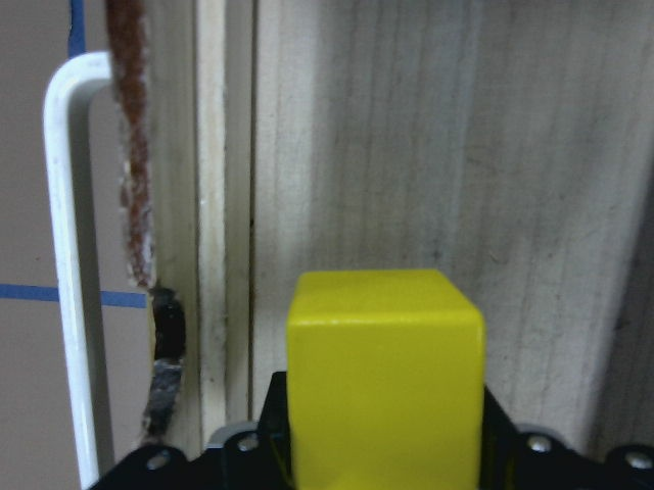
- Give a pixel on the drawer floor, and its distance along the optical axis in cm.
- (439,153), 17 cm
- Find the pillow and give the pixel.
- I don't see a pillow.
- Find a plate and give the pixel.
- I'd need a view that shows the plate, and this one doesn't.
